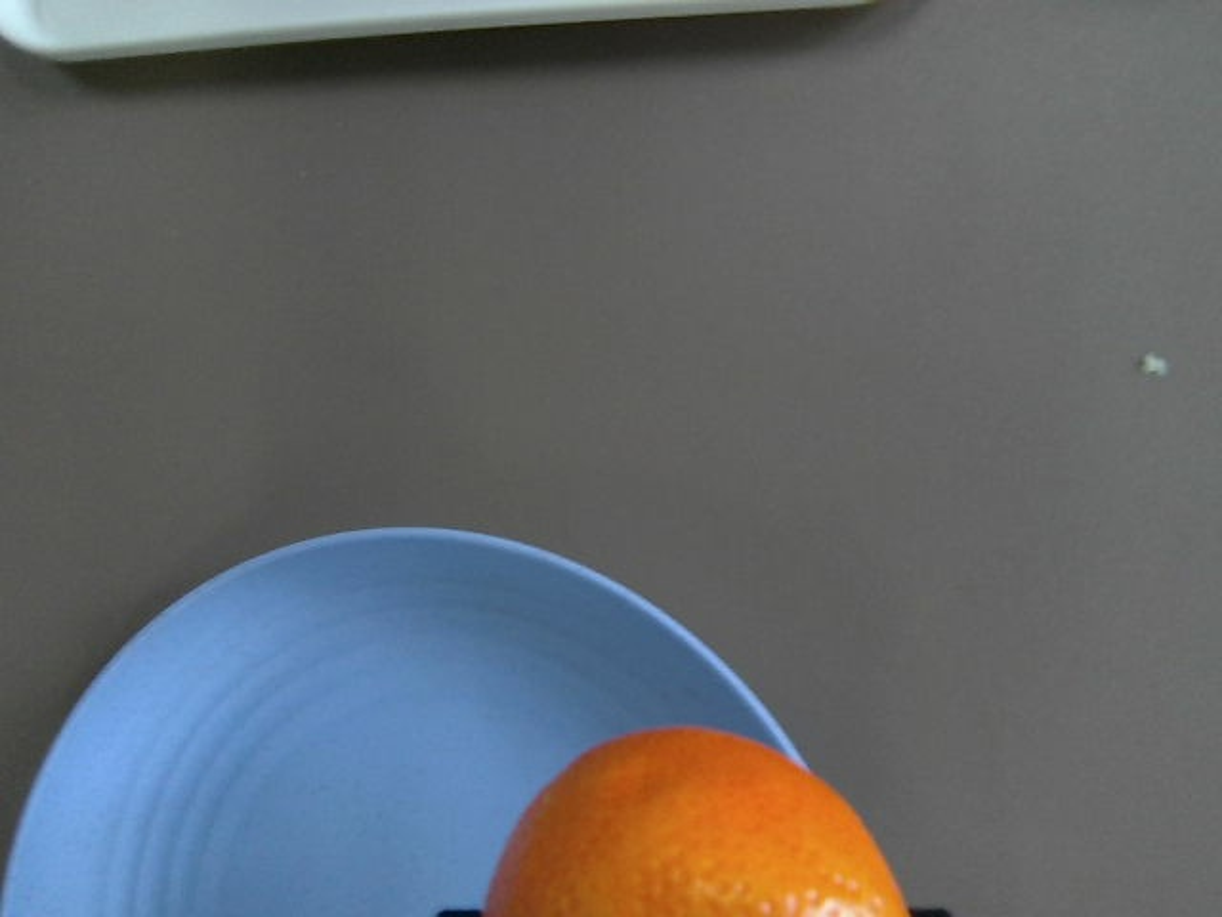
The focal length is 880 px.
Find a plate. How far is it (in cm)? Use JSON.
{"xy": [325, 740], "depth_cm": 25.1}
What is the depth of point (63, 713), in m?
0.271
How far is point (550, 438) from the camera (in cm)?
25.1
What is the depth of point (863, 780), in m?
0.229
